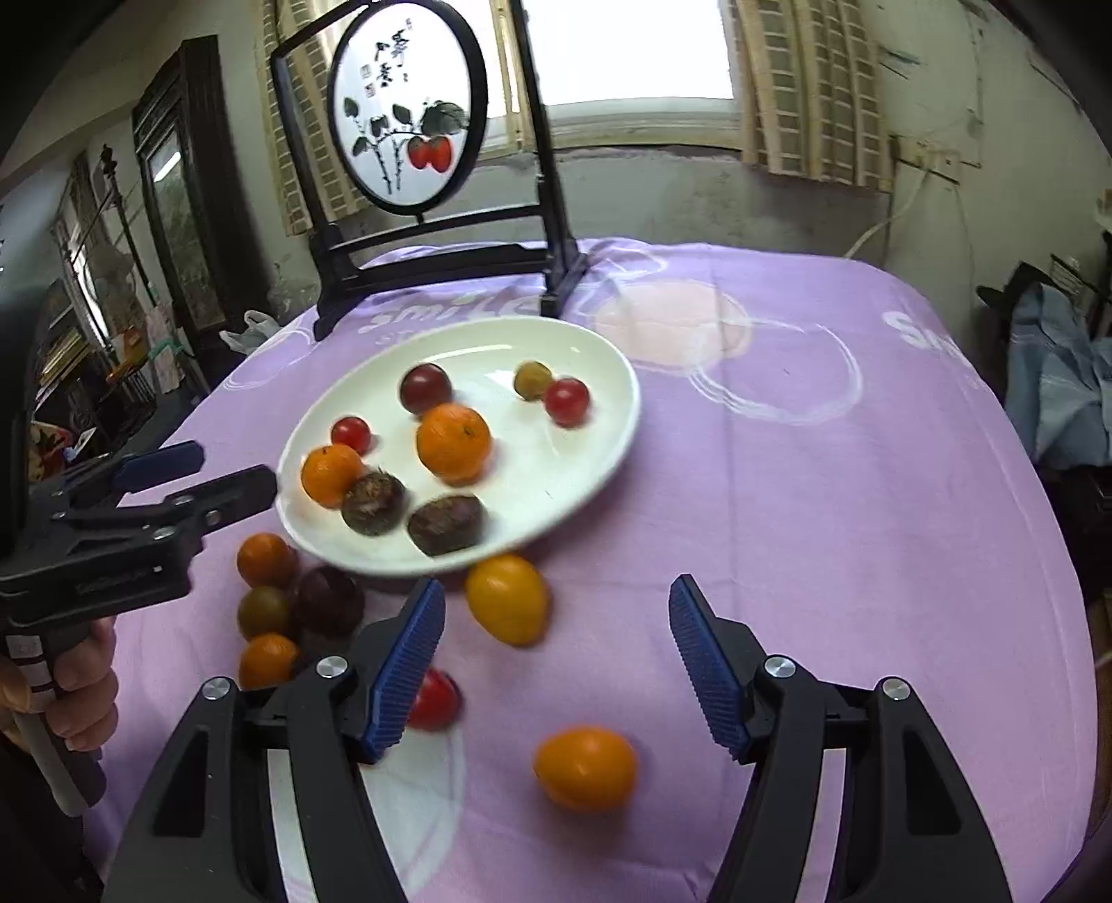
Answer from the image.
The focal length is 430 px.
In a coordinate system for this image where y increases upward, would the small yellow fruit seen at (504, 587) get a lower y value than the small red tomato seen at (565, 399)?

yes

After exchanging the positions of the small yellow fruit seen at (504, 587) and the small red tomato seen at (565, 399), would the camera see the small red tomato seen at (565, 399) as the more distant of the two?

no

